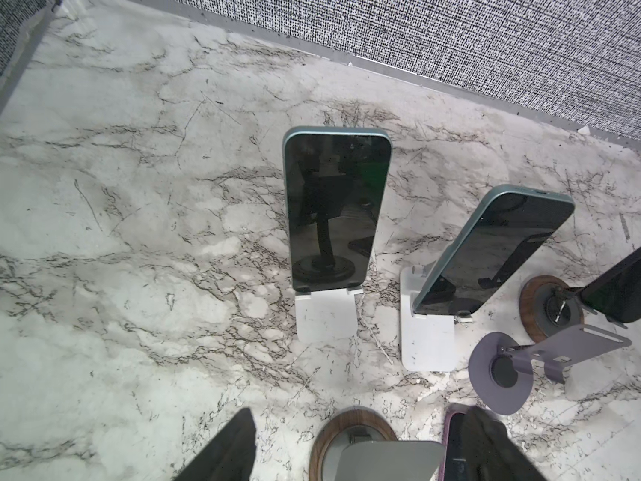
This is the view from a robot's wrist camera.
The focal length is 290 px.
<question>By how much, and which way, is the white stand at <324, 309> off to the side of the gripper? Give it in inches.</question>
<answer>1.3 in to the left</answer>
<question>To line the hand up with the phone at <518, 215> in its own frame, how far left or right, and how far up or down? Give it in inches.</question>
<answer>4.4 in to the right, 0.9 in up</answer>
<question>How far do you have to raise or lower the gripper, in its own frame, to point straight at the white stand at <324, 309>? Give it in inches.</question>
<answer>3.9 in down</answer>
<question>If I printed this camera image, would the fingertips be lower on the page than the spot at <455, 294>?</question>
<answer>yes</answer>
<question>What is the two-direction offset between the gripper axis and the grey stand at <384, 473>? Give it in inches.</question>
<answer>0.8 in to the right, 4.7 in down</answer>
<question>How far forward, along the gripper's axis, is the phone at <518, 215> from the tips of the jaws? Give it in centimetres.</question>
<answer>12.7 cm</answer>
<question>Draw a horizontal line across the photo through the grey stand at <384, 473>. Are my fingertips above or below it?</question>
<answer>above</answer>
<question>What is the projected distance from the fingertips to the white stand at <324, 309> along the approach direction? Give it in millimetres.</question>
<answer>190 mm</answer>
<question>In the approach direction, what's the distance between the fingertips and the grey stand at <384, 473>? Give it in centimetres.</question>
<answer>4.8 cm</answer>
